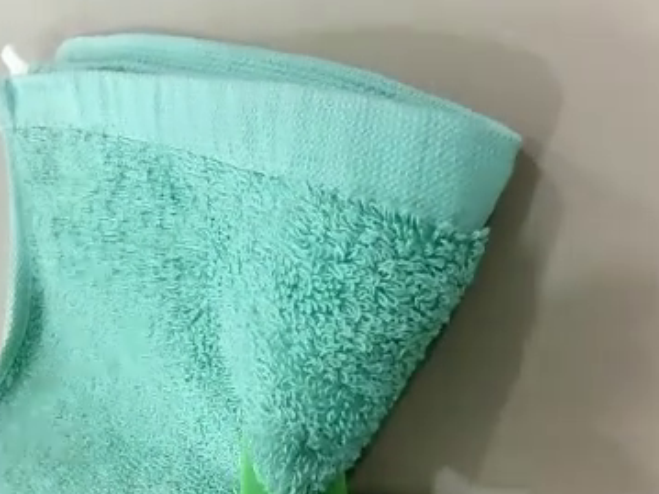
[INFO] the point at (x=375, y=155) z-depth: 4.9 in
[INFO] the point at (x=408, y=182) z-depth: 4.9 in
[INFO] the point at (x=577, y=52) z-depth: 4.6 in
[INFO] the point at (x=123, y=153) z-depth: 6.5 in
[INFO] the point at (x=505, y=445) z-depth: 5.4 in
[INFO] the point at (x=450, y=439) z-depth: 5.7 in
